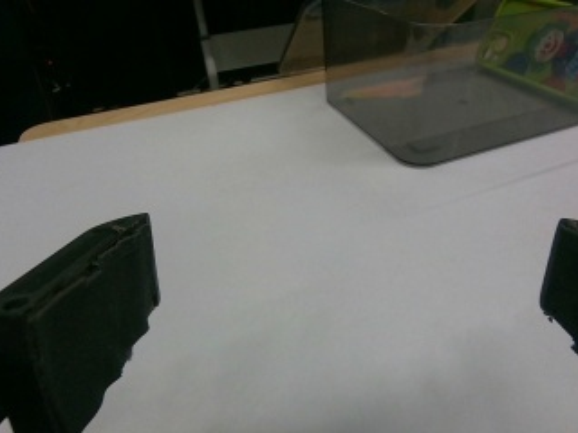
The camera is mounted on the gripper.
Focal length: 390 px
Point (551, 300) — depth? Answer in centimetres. Looks like 8.3 centimetres.
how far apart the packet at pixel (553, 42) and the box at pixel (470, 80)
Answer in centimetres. approx 6.9 centimetres
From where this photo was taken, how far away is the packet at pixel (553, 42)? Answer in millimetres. About 257 millimetres from the camera.
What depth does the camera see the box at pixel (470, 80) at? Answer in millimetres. The depth is 252 millimetres.
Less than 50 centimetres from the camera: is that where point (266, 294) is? yes
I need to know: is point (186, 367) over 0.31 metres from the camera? no
